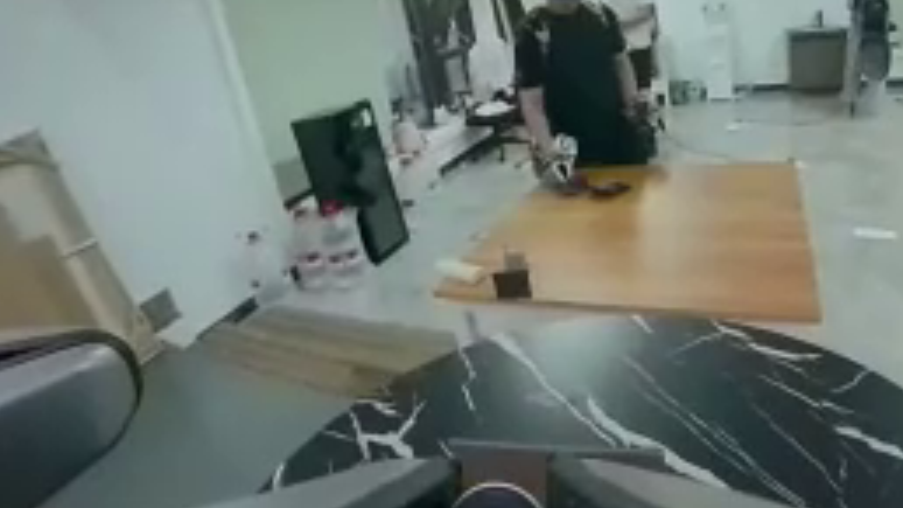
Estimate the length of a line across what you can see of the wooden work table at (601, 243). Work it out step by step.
Physical size ~ 103.9 cm
Endpoints: (477, 243), (810, 243)
Apparent size = 810 - 477 = 333 px
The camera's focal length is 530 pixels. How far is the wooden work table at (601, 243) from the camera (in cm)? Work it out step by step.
Depth = focal length * physical size / apparent size = 530 * 103.9 / 333 = 165.4 cm
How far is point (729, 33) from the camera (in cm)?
570.2
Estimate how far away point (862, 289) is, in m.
2.323
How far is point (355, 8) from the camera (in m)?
4.539
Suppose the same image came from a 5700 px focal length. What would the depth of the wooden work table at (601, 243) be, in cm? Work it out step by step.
Depth = focal length * physical size / apparent size = 5700 * 103.9 / 333 = 1778.5 cm
